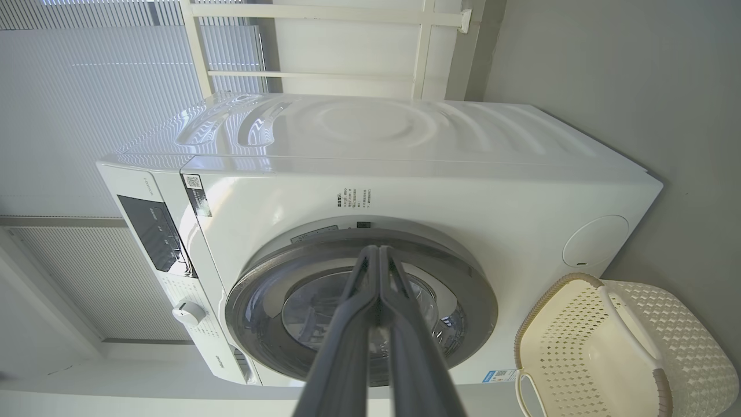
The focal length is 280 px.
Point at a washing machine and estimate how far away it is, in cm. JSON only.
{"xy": [274, 181], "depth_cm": 35.0}
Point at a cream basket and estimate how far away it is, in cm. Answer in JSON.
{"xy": [621, 358], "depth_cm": 46.7}
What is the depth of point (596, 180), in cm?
36.2
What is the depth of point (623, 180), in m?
0.36
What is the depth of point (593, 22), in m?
0.49
